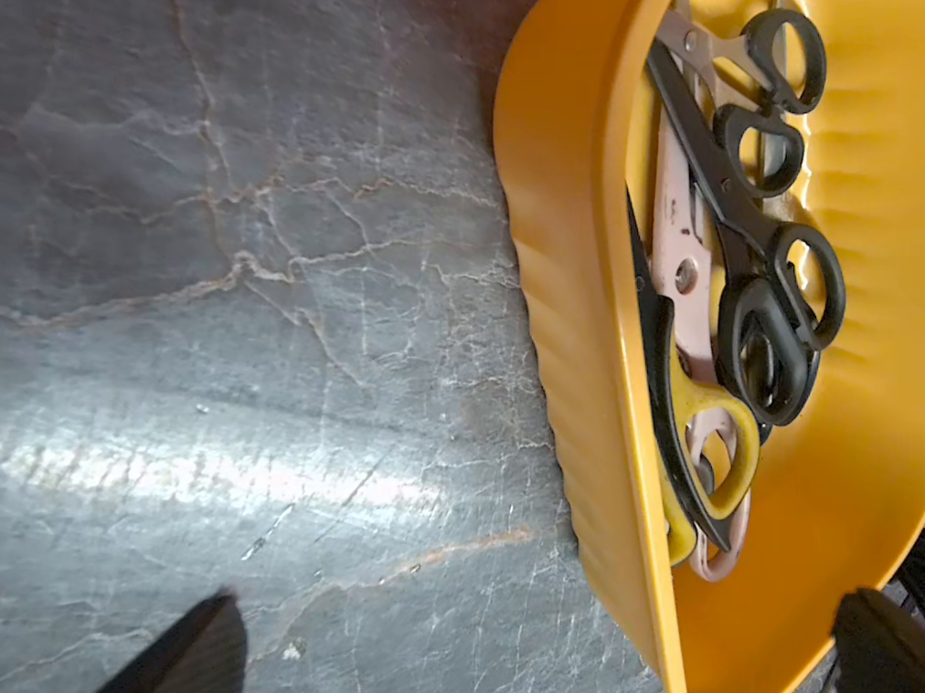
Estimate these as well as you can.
**Question:** For a person standing where the camera is and facing the same way, which hand, right or left, is farther from the black scissor handle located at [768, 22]?
**Answer:** left

**Question:** A scanner reads this picture one horizontal line at a time, beginning with the top line. Which of the black scissor handle or the scissors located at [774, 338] does it reach first?
**Answer:** the black scissor handle

**Question:** Pushing the scissors rightward: does that bring it nearer the image centre?
**Answer:** no

**Question:** Would the test x > width / 2 evaluate to true for the black scissor handle?
**Answer:** yes

